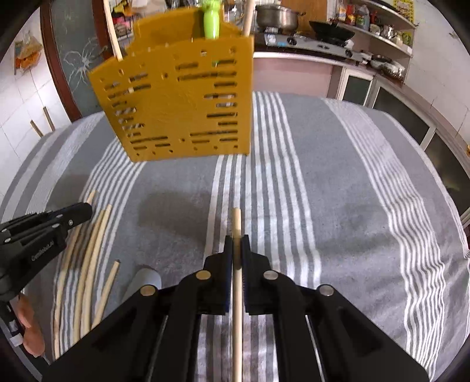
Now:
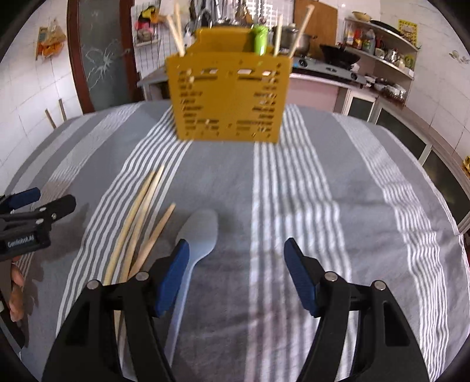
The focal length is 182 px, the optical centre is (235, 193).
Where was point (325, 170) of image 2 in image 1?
[310, 196]
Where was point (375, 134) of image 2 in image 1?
[379, 125]
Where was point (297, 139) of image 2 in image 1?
[276, 145]
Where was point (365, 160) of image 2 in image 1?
[367, 169]
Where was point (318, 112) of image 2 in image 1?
[307, 101]
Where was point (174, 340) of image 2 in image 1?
out of view
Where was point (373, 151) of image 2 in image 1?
[377, 152]
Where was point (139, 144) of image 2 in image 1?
[93, 172]
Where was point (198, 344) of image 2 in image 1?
out of view
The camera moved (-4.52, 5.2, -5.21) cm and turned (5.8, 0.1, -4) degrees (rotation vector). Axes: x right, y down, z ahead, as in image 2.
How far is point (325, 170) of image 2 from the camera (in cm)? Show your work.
Same point in image 1: (310, 196)
Lens distortion: too large to triangulate
Estimated depth ≈ 21.1 cm
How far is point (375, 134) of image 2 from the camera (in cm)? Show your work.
Same point in image 1: (379, 125)
Lens distortion: too large to triangulate
Estimated depth ≈ 30.6 cm
